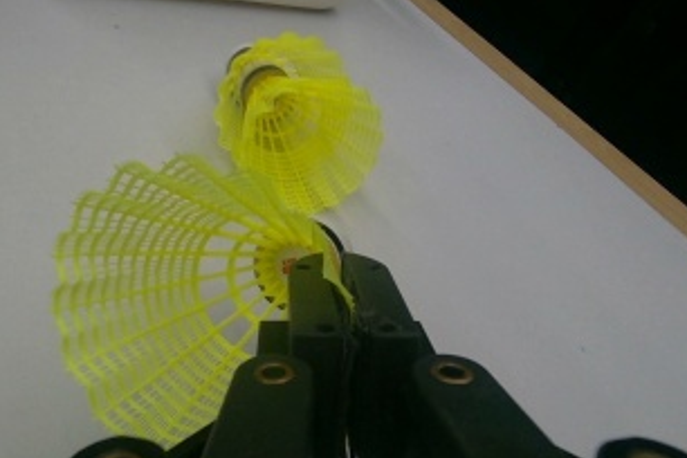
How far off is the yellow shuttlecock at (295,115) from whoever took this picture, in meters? Depth: 0.234 meters.
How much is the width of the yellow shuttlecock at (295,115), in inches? Something like 2.4 inches.
